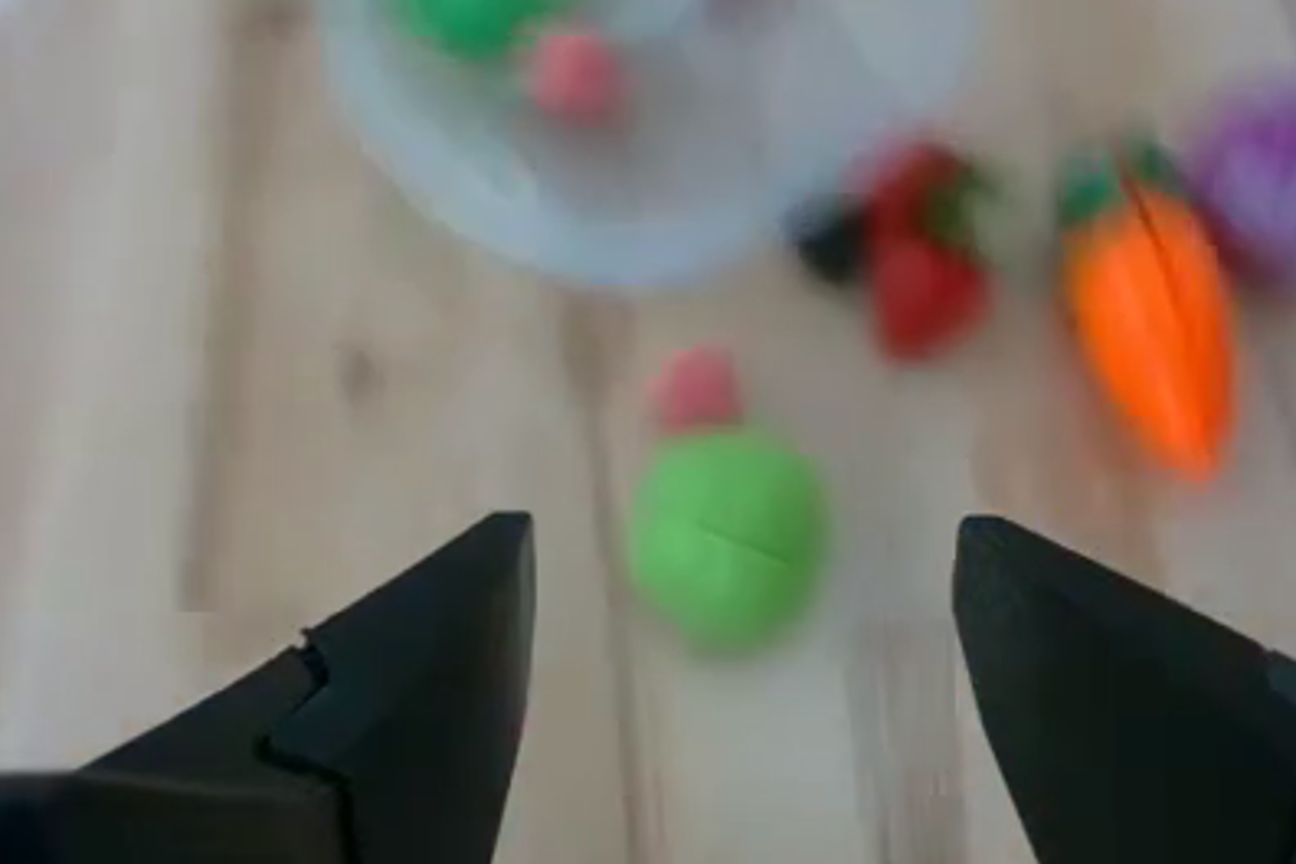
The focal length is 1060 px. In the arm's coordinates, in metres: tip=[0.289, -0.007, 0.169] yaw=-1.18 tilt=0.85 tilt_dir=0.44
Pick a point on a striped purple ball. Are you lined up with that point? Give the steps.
Striped purple ball: pixel (1291, 162)
Going straight down, the gripper lands at: (736, 780)
Gap right in the image ≈ 0.146 m
Gap up in the image ≈ 0.141 m
Image right, in the arm's axes = (cos(yaw), sin(yaw)) = (cos(-1.18), sin(-1.18)) = (0.381, -0.925)
Image up, in the arm's axes = (-sin(yaw), cos(yaw)) = (0.925, 0.381)
Move = gap right × image right + gap up × image up = 0.146 × (0.381, -0.925) + 0.141 × (0.925, 0.381) = (0.186, -0.081) m
New position = tip + move = (0.289, -0.007) + (0.186, -0.081) = (0.475, -0.088) m
Distance to move = √(0.186² + (-0.081)²) = 0.203 m
Lined up (within 0.02 m)? 0.203 ≥ 0.02, so no
